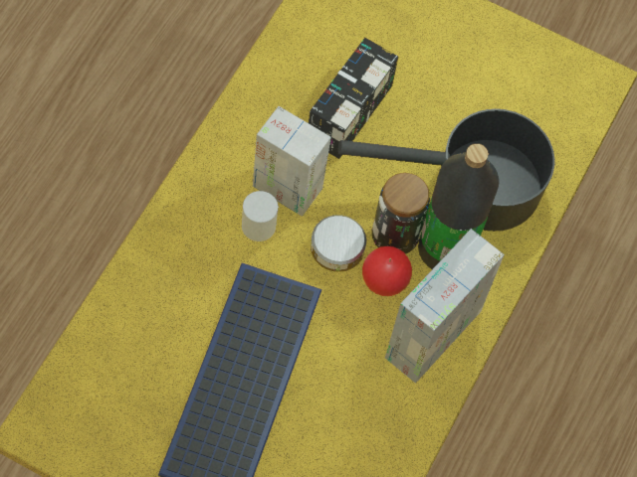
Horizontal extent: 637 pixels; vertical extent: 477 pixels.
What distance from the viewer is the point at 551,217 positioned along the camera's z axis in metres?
2.664

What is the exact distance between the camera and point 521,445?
3356 millimetres

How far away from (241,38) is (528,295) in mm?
856

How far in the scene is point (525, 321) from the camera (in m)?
3.474

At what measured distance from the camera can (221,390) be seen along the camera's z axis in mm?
2481

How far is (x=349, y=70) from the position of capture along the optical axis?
264.4cm

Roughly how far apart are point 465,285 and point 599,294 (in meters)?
1.204

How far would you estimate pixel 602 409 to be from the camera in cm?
340.1

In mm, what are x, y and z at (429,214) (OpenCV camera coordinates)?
(165, -36, 2505)

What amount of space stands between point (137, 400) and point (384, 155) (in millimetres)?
526

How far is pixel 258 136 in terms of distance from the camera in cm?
250.0

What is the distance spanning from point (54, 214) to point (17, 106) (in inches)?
10.67

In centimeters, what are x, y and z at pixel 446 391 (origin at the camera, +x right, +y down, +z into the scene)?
(19.2, 22.9, 252.4)

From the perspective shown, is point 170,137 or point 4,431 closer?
point 4,431

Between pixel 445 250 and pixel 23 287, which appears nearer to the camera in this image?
pixel 445 250

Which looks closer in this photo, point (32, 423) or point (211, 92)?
point (32, 423)

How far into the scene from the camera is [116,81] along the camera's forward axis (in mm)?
3650
